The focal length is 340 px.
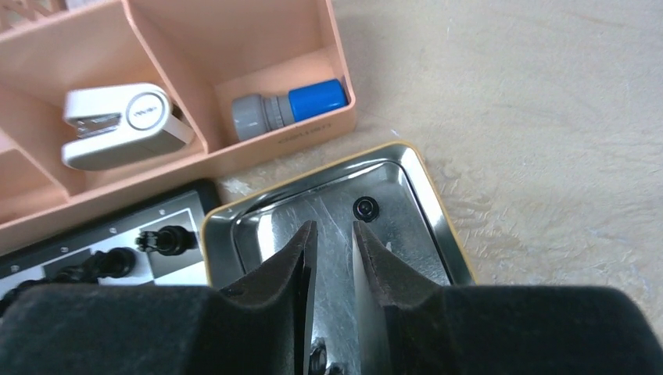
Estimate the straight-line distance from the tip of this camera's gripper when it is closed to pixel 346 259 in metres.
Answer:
0.062

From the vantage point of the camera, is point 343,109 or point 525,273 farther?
point 525,273

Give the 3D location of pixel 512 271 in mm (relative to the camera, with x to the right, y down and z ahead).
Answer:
(104, 47, 202)

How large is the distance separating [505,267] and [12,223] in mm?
276

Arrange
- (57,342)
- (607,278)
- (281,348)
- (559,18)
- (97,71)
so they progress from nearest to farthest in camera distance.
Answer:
(57,342)
(281,348)
(97,71)
(607,278)
(559,18)

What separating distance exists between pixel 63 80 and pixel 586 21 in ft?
1.019

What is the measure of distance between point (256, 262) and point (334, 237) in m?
0.050

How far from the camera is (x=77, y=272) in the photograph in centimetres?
19.4

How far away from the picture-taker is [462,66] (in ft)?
0.720

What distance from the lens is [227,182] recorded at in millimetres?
217

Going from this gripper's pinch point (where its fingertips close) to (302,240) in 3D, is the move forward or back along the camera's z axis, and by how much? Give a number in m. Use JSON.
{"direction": "back", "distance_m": 0.034}

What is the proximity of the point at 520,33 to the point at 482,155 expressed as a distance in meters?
0.086

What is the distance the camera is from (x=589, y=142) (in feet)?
0.685

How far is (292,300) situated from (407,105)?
172 millimetres

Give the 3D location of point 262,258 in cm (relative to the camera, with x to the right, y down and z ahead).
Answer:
(-4.6, 4.0, 20.8)

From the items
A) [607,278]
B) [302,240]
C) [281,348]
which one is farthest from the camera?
[607,278]

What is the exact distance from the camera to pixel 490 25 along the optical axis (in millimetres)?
222

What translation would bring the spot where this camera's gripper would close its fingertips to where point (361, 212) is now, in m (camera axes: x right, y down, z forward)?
(0.016, -0.004, 0.057)

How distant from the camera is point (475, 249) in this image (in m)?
0.205

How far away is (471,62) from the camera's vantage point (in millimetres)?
219

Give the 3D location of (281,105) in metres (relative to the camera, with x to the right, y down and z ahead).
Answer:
(-0.032, -0.049, 0.191)

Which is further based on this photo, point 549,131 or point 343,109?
point 549,131

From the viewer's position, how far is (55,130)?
177 mm

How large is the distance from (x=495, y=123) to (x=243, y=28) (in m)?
0.159

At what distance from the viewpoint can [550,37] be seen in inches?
8.61

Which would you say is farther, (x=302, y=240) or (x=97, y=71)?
(x=97, y=71)

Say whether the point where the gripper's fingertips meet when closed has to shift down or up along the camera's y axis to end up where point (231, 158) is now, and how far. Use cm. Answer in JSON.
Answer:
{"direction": "up", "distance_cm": 3.5}
